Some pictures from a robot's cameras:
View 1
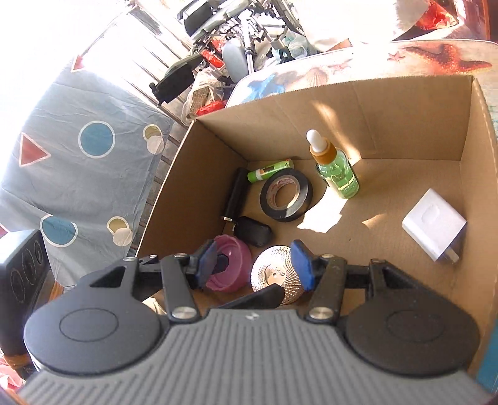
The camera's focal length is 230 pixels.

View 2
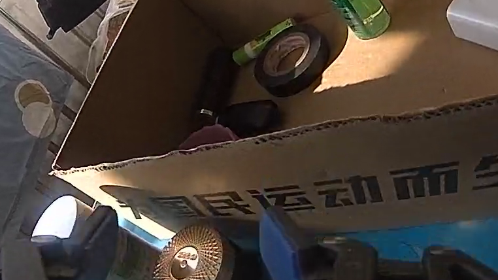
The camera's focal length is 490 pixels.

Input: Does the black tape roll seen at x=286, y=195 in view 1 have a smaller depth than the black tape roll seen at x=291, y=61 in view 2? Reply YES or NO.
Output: YES
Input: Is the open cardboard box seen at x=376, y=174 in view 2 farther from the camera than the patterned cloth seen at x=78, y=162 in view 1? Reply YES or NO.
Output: NO
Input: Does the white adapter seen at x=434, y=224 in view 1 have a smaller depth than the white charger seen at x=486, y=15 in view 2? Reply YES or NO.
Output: YES
